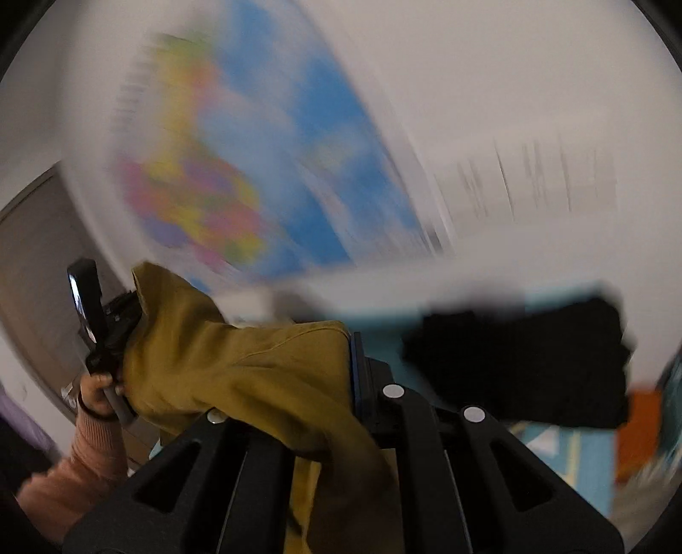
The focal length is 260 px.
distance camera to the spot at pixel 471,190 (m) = 0.304
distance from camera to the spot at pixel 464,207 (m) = 0.322
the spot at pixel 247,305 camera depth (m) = 0.667
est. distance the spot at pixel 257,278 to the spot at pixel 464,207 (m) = 0.451
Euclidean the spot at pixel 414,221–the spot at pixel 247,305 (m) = 0.491
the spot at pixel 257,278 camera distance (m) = 0.577
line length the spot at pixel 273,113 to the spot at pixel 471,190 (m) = 0.300
